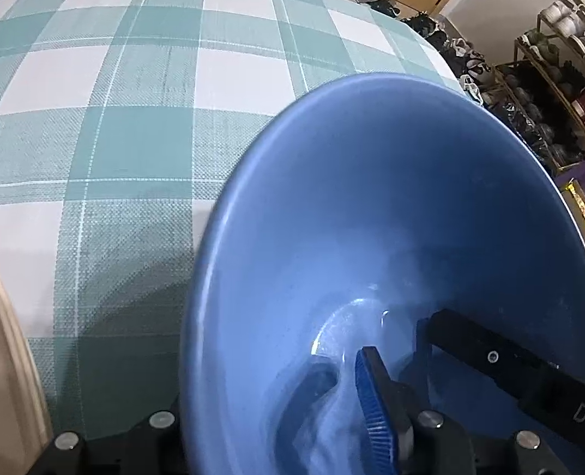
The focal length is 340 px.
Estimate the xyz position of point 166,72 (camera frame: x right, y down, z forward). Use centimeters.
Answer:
(-9.2, -12.2, 21.1)

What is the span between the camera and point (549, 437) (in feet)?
0.315

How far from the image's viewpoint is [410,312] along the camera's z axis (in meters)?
0.154

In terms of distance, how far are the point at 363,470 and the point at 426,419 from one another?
0.067 m

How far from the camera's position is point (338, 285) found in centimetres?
13.9

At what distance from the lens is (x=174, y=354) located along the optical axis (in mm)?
141

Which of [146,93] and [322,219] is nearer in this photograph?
[322,219]

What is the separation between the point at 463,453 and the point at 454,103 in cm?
10.9

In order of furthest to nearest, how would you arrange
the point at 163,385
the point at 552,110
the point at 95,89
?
the point at 552,110 > the point at 95,89 > the point at 163,385

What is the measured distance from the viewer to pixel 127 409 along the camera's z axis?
0.121m

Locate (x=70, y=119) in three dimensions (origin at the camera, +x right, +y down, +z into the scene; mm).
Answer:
(-140, -79, 169)

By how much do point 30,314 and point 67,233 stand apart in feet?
0.148

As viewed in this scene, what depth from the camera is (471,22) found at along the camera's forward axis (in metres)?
1.643

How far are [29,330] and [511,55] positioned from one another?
7.230ft

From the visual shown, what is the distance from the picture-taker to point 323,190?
4.21 inches

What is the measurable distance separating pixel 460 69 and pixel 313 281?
5.749ft

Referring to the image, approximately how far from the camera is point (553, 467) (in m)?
0.046

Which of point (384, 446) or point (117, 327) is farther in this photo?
point (117, 327)

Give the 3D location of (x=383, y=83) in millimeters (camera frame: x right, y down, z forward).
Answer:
(27, -47, 91)

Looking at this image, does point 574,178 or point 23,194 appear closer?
point 23,194

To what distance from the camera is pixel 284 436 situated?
0.114 m

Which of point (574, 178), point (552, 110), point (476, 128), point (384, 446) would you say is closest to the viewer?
point (384, 446)

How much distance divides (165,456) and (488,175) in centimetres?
15.0
